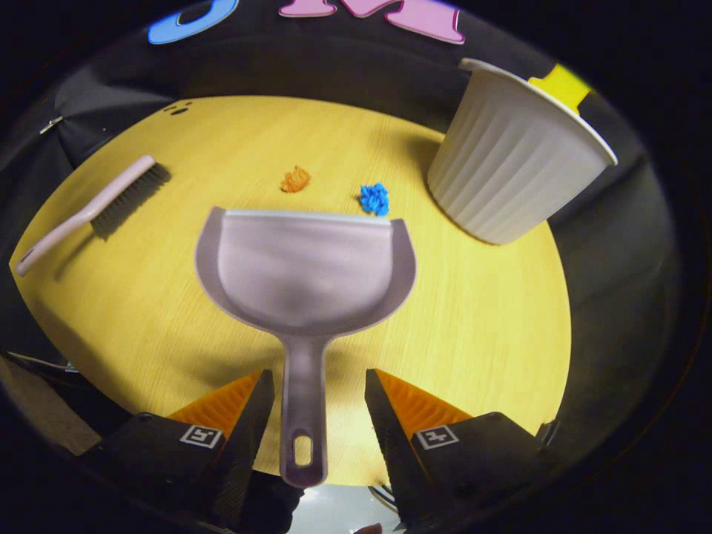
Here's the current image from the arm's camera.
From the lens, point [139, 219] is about 0.212m away.
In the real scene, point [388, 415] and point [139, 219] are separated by 0.361m, point to point.
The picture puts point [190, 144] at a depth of 0.304m.
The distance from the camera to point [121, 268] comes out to 0.177m.
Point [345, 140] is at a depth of 0.380m.
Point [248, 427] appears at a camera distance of 0.076m.
